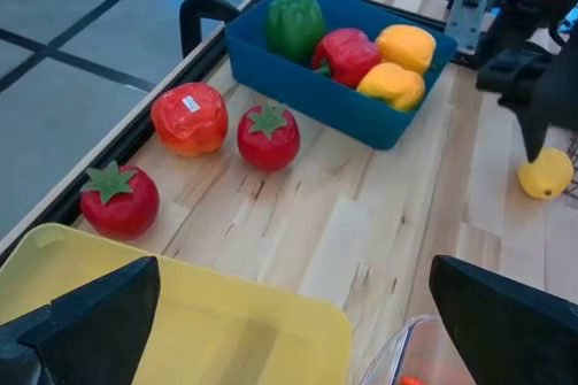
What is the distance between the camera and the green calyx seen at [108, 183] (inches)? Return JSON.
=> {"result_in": 12.5}
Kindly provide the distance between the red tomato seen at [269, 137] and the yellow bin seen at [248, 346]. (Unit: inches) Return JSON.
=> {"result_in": 7.7}
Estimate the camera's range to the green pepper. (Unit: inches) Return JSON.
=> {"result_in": 18.6}
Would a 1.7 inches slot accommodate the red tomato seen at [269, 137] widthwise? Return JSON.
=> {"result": false}
